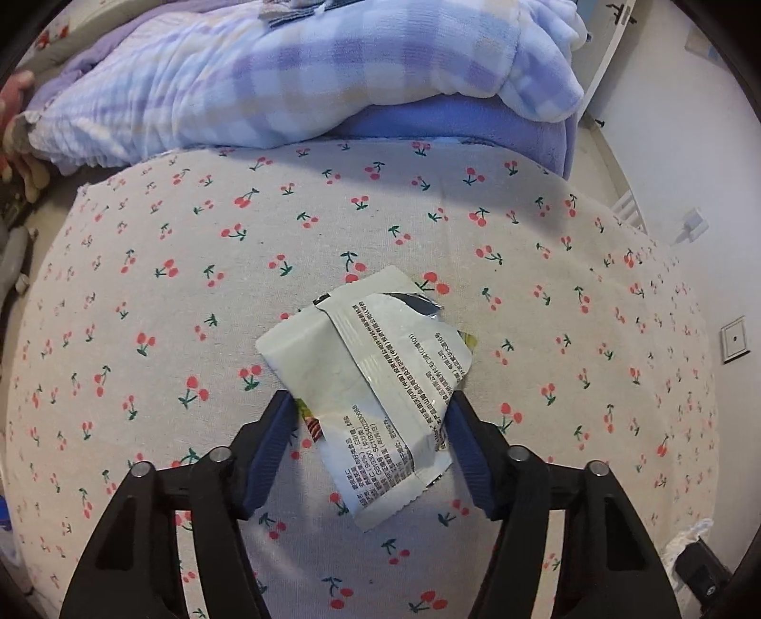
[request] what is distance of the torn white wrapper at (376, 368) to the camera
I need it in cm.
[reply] 11.8
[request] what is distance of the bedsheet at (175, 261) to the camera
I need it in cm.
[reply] 14.2
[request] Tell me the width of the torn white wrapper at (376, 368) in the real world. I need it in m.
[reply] 0.071
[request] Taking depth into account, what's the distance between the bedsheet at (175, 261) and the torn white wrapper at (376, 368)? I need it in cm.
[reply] 13.3
